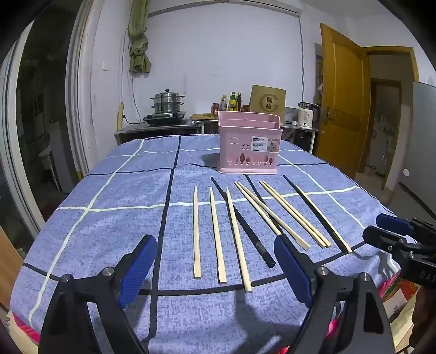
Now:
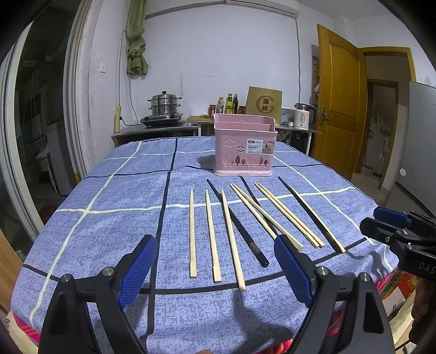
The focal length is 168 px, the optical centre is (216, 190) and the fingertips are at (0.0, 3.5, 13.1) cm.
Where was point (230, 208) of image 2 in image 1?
[235, 207]
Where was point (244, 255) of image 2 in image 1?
[250, 255]
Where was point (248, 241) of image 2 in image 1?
[253, 241]
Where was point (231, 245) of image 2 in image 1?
[237, 245]
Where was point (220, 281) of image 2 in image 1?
[225, 283]
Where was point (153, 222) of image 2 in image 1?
[155, 221]
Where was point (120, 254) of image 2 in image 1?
[121, 253]
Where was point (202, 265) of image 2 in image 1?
[207, 266]
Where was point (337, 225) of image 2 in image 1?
[343, 225]
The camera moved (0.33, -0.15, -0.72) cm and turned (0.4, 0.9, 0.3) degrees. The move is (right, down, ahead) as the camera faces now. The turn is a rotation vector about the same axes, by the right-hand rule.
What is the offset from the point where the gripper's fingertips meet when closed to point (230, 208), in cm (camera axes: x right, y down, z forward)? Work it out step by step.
Match in image 1: (235, 207)
Lens distortion: small
Without the rotation = (235, 207) rotated by (-0.4, -0.9, -0.3) degrees = (232, 208)
Parallax in x = 232 − 230 = 2 px, too small to triangulate
Depth ≈ 27.9 cm
Right of the camera = (x − centre x) × depth / focal length = (230 − 216) × 27.9 / 168 = 2.3 cm
Down from the camera = (y − centre y) × depth / focal length = (208 − 190) × 27.9 / 168 = 3.0 cm
From the fingertips = (right, down, depth) − fingertips = (2.3, 3.0, 27.9) − (0.0, 3.5, 13.1) = (2.3, -0.5, 14.8) cm
Between the fingers? no
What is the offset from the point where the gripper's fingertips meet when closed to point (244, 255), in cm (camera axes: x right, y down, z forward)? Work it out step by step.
Match in image 1: (250, 255)
Lens distortion: small
Without the rotation = (250, 255) rotated by (-0.4, -0.9, -0.3) degrees = (248, 256)
Parallax in x = 248 − 244 = 4 px, too small to triangulate
Depth ≈ 19.4 cm
Right of the camera ≈ 3.5 cm
Down from the camera ≈ 7.9 cm
From the fingertips = (right, down, depth) − fingertips = (3.5, 7.9, 19.4) − (0.0, 3.5, 13.1) = (3.5, 4.4, 6.3) cm
Between the fingers? no
